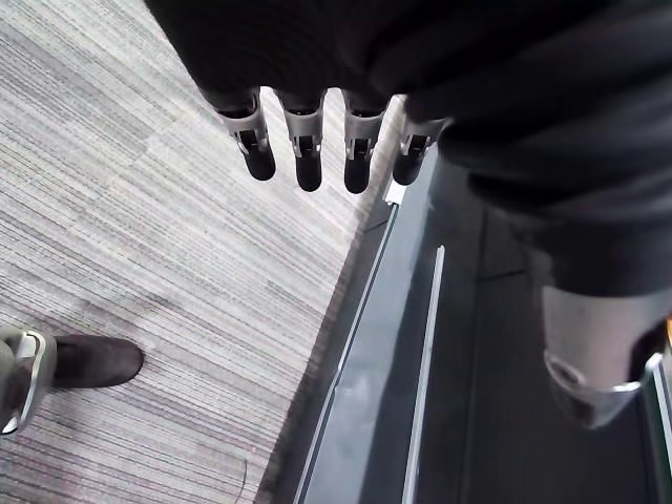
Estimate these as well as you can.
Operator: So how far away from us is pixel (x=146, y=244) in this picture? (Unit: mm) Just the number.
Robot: 534
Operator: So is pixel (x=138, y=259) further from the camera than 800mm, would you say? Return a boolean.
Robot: false
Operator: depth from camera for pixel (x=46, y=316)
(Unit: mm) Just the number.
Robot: 438
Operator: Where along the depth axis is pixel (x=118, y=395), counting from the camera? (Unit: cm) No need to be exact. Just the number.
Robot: 46
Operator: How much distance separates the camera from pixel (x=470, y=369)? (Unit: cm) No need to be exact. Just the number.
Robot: 68
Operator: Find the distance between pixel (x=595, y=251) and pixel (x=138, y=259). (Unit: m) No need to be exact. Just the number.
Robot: 0.60
